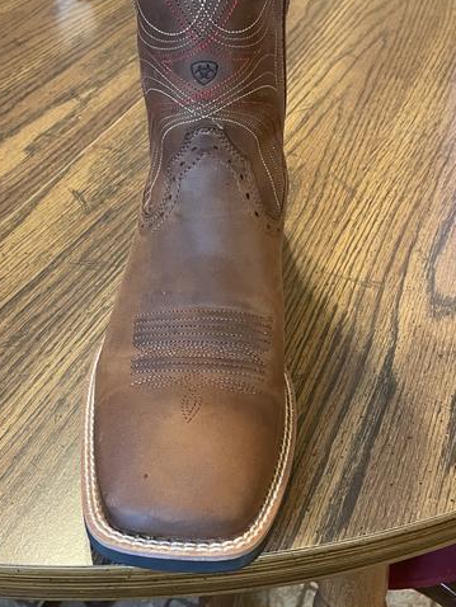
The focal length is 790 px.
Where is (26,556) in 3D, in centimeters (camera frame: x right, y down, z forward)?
(-11, 14, 43)

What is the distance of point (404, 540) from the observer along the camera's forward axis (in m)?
0.46

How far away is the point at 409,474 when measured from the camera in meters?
0.48

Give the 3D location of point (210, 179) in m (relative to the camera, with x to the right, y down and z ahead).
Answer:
(-0.01, -0.09, 0.57)

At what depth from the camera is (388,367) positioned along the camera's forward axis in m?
0.54

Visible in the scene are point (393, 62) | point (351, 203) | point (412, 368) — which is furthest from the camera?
point (393, 62)

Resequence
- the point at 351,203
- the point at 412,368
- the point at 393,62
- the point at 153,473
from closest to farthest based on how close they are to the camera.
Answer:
the point at 153,473 → the point at 412,368 → the point at 351,203 → the point at 393,62

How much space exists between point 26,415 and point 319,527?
19cm

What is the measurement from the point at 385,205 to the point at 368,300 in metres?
0.13

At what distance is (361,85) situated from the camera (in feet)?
2.88

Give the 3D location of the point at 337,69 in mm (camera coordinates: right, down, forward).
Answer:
(128, -275, 909)

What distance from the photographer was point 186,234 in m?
0.56

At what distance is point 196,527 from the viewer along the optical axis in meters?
0.42

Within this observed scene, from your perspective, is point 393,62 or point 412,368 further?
point 393,62

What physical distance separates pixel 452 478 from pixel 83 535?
0.70 feet

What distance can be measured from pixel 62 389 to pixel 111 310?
0.08 m

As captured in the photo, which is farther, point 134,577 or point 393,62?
point 393,62

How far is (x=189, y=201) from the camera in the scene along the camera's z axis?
0.57 m

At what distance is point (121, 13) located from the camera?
1.03 metres

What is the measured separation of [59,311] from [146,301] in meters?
0.09

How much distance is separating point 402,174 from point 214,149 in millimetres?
241

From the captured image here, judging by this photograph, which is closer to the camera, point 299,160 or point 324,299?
point 324,299

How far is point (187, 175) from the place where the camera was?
0.57m
